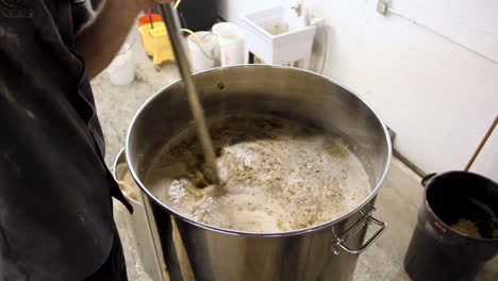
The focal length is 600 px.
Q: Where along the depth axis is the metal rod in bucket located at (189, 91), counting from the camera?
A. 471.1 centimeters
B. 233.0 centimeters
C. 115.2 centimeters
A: B
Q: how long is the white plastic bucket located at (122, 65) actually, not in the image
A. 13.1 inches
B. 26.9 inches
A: A
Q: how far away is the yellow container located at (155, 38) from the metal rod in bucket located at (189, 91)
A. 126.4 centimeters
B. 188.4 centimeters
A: B
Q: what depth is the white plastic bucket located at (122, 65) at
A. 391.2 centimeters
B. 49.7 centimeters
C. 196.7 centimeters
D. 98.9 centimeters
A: A
